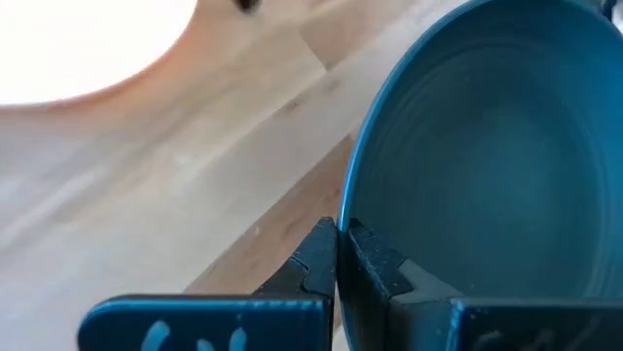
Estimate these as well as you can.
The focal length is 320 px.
Please verify whether the lens is less than 30 centimeters from pixel 79,320. Reply YES or NO.

YES

Is the camera more than 28 centimeters away from pixel 64,101? Reply YES or NO.

NO

Find the depth of pixel 534,33. [centimeters]

13.9 centimeters

Identify the one closer to the camera: pixel 224,191 or pixel 315,48.

pixel 224,191

Pixel 564,84 is how far from the camera? [centimeters]

15.2 centimeters

I want to know how far pixel 169,280 is from pixel 534,33. [centimeters]

21.3 centimeters

